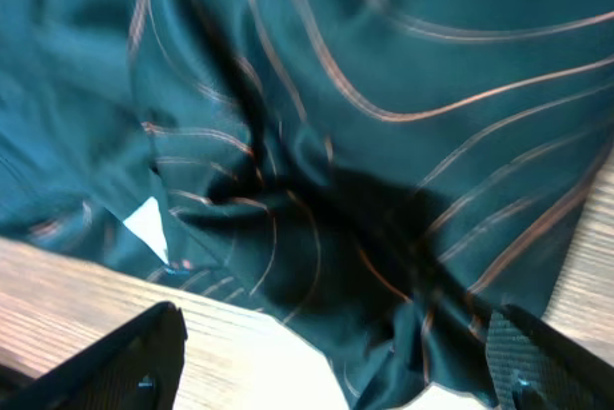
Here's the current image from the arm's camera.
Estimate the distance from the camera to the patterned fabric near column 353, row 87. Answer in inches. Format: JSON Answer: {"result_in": 6.1}
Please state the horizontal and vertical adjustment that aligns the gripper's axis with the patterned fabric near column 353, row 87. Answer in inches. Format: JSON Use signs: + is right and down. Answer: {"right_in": 0.2, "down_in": -1.3}
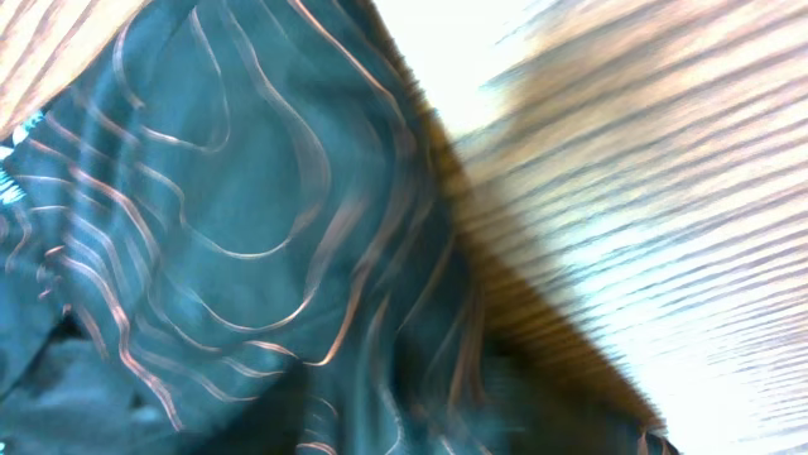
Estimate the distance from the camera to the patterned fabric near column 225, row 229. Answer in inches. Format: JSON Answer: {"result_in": 5.8}
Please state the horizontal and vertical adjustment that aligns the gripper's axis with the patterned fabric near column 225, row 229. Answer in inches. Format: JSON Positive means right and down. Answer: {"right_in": -2.5, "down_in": -0.3}
